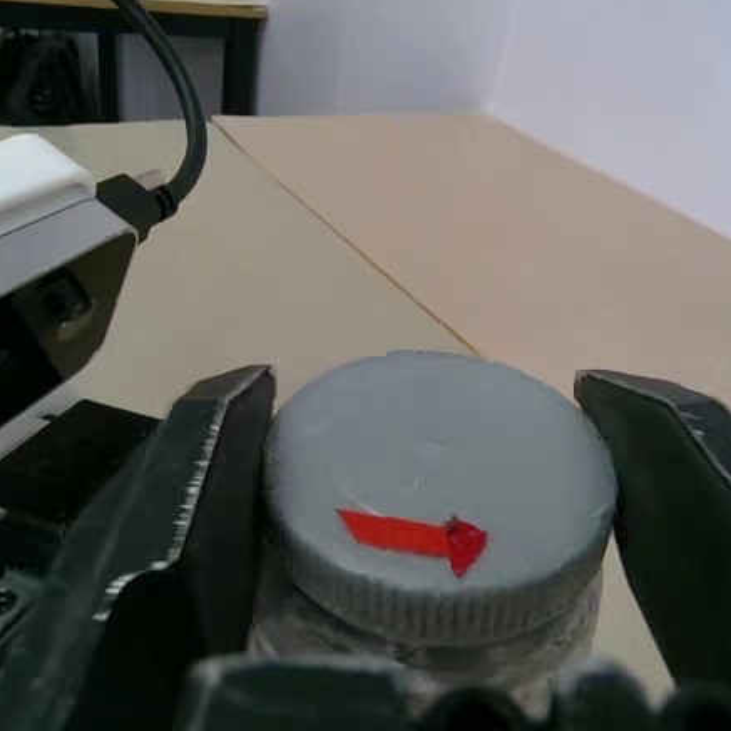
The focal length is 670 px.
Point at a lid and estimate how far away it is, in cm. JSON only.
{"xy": [417, 437], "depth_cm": 8.7}
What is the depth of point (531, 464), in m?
0.084
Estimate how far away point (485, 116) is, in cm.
88.1
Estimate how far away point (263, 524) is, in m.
0.083
